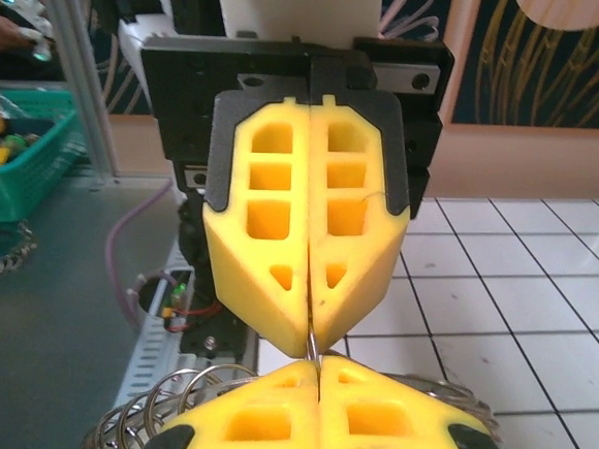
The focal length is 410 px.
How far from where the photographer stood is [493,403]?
399 mm

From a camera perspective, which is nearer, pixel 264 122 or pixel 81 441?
pixel 264 122

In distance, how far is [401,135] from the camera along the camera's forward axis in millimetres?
110

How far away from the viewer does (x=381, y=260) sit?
0.098m

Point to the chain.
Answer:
(145, 418)

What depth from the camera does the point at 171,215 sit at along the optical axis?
658mm

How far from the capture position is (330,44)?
14.2 centimetres

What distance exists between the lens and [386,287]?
0.362 feet

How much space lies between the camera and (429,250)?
0.603m

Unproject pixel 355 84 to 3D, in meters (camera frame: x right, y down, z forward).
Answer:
(0.017, -0.041, 0.120)

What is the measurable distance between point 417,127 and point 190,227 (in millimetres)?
306

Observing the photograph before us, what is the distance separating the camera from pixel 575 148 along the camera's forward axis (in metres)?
0.755

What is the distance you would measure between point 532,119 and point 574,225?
0.670 ft

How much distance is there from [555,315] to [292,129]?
526 millimetres

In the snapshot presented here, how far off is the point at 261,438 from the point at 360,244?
0.152 ft

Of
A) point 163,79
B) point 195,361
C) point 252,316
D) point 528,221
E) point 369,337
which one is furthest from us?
point 528,221

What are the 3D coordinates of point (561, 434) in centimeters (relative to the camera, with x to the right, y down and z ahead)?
(24.9, 19.9, 37.4)

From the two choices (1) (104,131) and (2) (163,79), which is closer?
(2) (163,79)
